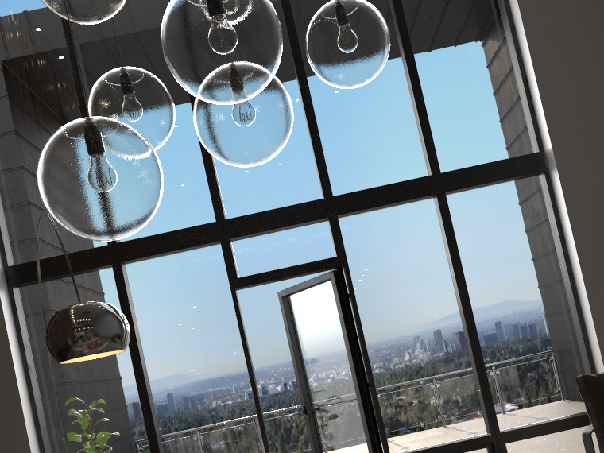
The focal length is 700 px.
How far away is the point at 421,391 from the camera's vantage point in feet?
17.3

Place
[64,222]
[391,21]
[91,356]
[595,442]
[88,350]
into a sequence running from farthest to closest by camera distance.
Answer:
[391,21], [595,442], [91,356], [88,350], [64,222]

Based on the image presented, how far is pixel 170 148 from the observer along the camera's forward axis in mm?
5690

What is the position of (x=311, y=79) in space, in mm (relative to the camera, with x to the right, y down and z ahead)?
(80, -1154, 5783)

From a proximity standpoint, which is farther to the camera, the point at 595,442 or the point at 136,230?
the point at 595,442

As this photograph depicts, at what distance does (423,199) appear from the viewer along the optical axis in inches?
221

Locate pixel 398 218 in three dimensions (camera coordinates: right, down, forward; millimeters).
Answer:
(762, -60, 5553)

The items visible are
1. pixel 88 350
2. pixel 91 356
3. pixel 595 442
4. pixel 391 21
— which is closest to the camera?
pixel 88 350

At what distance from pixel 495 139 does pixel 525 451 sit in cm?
246

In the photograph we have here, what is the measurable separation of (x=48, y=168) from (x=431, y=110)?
473cm

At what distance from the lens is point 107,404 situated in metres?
5.30

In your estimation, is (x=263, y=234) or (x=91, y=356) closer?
(x=91, y=356)

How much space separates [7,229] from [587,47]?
469 centimetres

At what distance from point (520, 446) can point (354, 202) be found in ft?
7.50

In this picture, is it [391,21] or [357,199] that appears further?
[391,21]

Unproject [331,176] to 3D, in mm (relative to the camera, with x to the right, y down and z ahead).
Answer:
(230, -383, 5627)

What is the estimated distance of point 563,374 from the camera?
5292 mm

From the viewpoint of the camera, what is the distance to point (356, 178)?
18.4 ft

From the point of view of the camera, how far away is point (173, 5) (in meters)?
1.38

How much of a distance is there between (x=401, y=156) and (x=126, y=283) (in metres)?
2.38

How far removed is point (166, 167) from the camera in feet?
18.6

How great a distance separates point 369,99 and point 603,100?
1766 millimetres

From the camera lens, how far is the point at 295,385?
2222 cm
